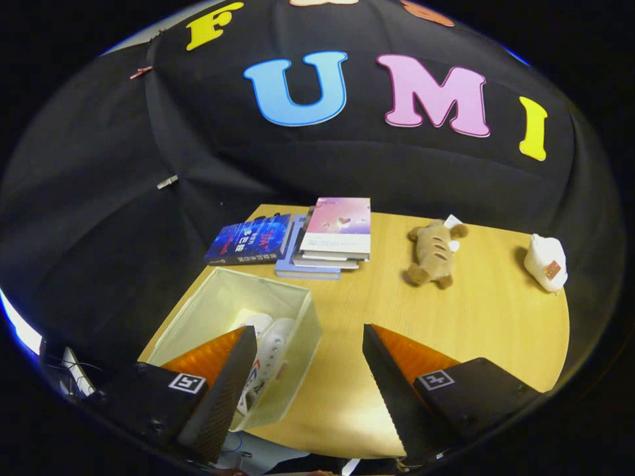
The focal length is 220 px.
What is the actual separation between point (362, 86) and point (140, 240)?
104.5 centimetres

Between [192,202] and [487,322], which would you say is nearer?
[487,322]

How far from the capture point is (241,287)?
0.389 m

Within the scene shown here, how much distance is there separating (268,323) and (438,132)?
75.0 cm

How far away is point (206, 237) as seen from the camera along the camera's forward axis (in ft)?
3.321

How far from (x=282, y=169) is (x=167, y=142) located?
1.966 feet

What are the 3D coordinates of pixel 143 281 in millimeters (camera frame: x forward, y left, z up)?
(688, 742, -203)

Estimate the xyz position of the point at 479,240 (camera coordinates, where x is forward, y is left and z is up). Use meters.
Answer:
(0.538, -0.502, -0.004)

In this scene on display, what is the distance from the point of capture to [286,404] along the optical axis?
262 millimetres

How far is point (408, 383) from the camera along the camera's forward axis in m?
0.070

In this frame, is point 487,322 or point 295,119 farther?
point 295,119

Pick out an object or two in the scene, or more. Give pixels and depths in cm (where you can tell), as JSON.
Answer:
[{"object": "wooden table", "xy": [477, 317], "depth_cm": 35.4}, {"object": "dark blue book", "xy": [249, 241], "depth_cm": 60.4}, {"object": "translucent pale storage box", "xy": [292, 311]}, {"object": "brown plush toy", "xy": [434, 251], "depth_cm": 46.0}]

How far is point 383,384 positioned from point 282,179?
796mm

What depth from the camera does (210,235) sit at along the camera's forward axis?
1.011 meters

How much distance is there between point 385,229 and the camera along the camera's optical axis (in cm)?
65.2

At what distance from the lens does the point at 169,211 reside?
0.832m

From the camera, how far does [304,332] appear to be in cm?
29.8

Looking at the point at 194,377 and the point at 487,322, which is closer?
the point at 194,377
